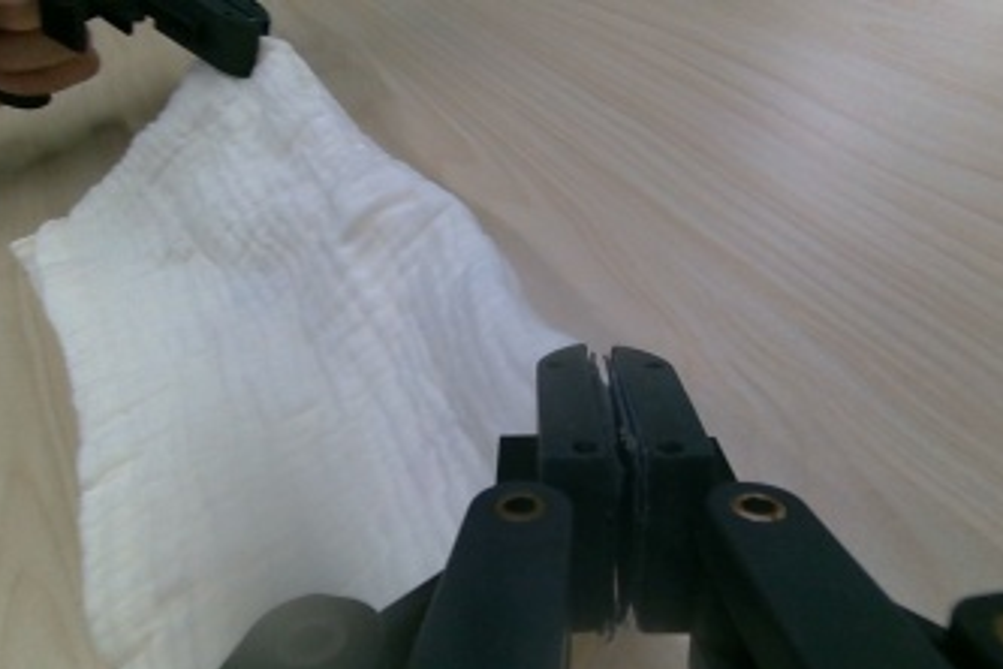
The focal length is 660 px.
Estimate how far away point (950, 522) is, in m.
0.141
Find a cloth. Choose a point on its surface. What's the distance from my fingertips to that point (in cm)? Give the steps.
Where the fingertips would meet: pixel (592, 411), depth ≈ 11.2 cm
Cloth: pixel (305, 339), depth ≈ 20.1 cm
Forward = object depth − fingertip depth = 20.1 − 11.2 = 8.9 cm
Right of the fingertips ≈ -8.1 cm
Down from the fingertips ≈ -1.6 cm
Straight-line distance = √(forward² + right² + down²) = √(8.9² + (-8.1)² + (-1.6)²) = 12.1 cm
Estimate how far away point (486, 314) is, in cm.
18.5
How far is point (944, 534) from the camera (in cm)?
14.0
